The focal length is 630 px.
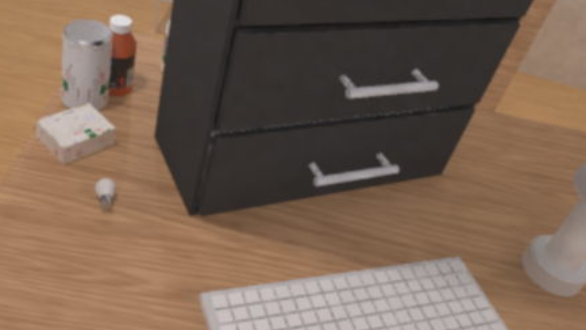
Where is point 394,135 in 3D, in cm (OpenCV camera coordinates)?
(13.9, -4.0, 86.7)

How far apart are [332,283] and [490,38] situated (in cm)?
36.9

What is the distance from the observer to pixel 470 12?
2.499 feet

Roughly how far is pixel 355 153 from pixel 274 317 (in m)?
0.257

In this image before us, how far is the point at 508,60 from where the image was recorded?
2697mm

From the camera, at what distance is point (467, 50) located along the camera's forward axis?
80.9cm

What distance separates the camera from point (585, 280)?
856 mm

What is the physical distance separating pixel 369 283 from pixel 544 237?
28.6 cm

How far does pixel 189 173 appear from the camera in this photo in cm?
78.9

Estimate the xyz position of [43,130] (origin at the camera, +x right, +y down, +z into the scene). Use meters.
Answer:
(-0.330, -0.045, 0.825)

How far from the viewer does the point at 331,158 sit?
839 millimetres

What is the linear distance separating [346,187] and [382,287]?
171 mm

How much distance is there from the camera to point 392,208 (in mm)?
917

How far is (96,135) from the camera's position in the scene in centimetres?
83.6

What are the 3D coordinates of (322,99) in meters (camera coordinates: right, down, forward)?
(0.035, -0.078, 0.751)

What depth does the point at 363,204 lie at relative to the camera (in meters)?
0.909
